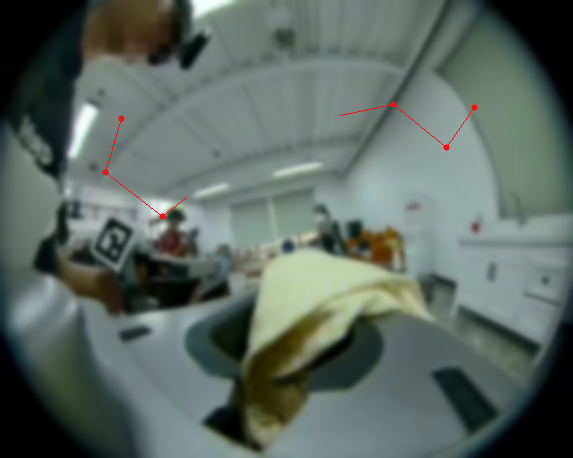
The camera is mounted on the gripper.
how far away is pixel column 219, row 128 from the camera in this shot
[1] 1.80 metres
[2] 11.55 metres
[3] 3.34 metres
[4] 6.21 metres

[1]

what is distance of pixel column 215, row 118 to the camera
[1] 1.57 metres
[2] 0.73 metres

[1]

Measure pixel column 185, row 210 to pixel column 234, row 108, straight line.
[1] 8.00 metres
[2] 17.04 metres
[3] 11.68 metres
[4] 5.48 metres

[4]

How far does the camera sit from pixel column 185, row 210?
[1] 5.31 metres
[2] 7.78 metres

[1]

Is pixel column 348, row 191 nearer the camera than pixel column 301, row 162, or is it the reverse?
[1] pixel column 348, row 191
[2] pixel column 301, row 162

[2]

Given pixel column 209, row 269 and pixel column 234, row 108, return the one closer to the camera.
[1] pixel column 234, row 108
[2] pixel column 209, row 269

[2]

